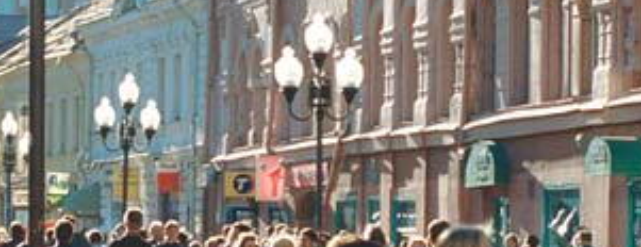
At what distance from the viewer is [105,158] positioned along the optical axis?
2825 inches

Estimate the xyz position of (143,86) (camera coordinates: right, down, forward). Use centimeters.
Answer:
(-418, -88, 6860)

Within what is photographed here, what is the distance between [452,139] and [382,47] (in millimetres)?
4782

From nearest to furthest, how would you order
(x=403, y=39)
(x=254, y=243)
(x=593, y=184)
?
(x=254, y=243) < (x=593, y=184) < (x=403, y=39)

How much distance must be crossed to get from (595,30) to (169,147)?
86.4 ft

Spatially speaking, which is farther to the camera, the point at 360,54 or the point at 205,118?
the point at 205,118

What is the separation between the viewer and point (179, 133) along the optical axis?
6566 cm

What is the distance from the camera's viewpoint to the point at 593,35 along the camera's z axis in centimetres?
4142

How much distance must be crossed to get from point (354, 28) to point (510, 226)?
8.68 metres

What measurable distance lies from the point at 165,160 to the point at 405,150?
57.1 feet

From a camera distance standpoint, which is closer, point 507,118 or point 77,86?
point 507,118

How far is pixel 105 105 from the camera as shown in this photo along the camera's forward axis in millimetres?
49845

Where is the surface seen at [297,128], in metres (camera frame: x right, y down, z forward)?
(-0.46, 0.10, 56.79)

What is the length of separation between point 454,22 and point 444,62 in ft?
3.78

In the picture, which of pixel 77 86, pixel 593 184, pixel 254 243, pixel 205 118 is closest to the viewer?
pixel 254 243

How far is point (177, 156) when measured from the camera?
214 ft

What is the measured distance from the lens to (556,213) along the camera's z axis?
42.6 meters

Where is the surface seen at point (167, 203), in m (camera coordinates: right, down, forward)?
(-3.48, 1.81, 65.82)

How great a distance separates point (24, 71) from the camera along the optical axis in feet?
252

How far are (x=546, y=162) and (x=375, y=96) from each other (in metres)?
9.59

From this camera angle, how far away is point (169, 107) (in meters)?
66.4

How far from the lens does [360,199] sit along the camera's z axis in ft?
173
